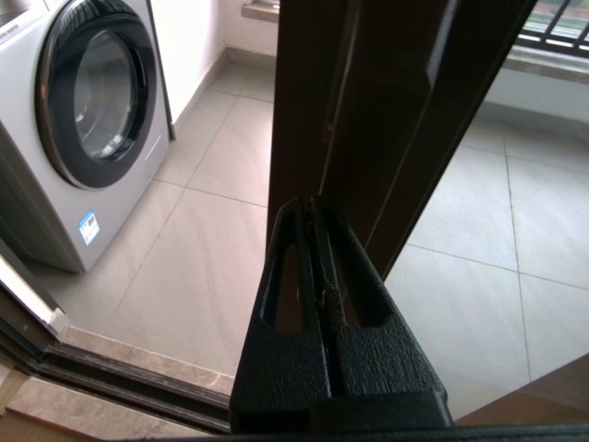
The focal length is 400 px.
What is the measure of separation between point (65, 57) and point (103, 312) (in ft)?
2.29

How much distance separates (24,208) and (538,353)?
1.45 meters

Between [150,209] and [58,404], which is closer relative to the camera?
[58,404]

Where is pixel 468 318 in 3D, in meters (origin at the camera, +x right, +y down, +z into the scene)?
(0.523, 0.295, 1.223)

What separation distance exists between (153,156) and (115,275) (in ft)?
1.41

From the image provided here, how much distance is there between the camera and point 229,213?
4.530 feet

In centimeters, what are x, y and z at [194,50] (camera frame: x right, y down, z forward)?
(-39.9, -67.6, 154.9)

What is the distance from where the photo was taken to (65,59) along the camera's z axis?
814 millimetres

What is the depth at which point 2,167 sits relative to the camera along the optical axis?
0.83 m

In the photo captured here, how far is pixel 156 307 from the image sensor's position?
115.6 cm

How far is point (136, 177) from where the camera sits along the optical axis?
1272mm

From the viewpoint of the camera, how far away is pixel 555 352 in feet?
3.88

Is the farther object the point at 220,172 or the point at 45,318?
the point at 220,172

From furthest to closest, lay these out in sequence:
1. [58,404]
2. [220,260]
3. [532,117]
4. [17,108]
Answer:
1. [532,117]
2. [220,260]
3. [58,404]
4. [17,108]

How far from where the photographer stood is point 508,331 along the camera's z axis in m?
1.21

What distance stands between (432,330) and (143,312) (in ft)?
2.79

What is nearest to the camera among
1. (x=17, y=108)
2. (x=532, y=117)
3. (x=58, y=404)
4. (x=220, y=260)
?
(x=17, y=108)

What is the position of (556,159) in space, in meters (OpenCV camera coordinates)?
(1.082, -0.254, 1.686)

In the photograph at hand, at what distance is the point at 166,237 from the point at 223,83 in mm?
863

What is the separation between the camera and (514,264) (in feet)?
4.45

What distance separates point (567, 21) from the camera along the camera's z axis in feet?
5.19

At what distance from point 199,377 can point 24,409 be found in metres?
0.42

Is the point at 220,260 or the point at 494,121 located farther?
the point at 494,121
